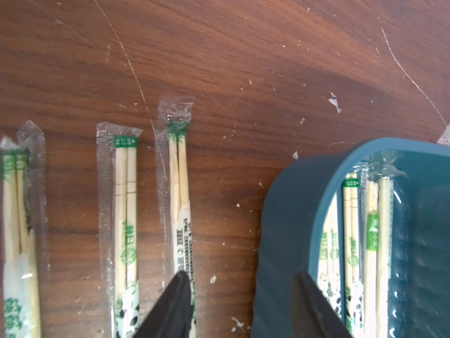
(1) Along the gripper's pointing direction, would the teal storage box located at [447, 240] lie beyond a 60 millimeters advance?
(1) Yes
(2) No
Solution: (1) Yes
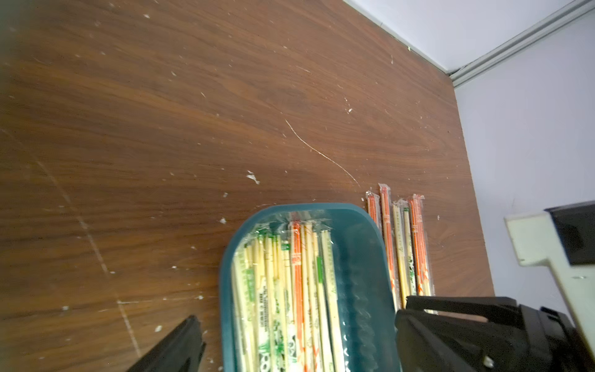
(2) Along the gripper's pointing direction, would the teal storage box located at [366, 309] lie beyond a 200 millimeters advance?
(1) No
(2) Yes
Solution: (1) No
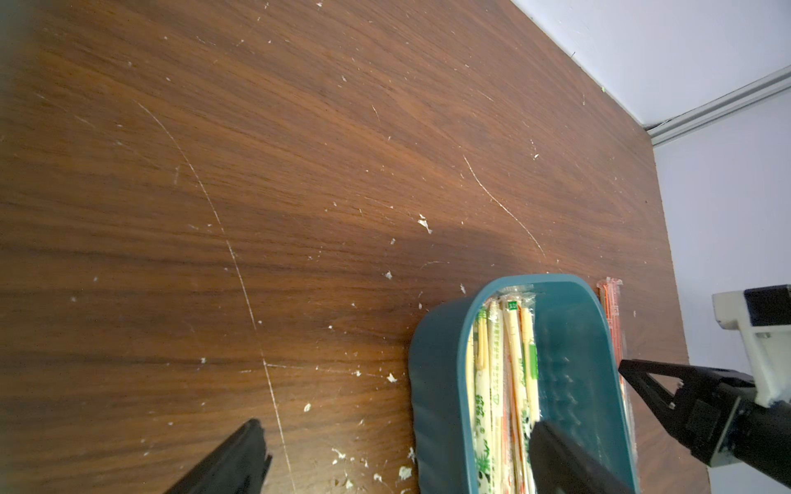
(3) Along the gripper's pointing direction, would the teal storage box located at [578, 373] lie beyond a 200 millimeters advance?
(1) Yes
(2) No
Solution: (2) No
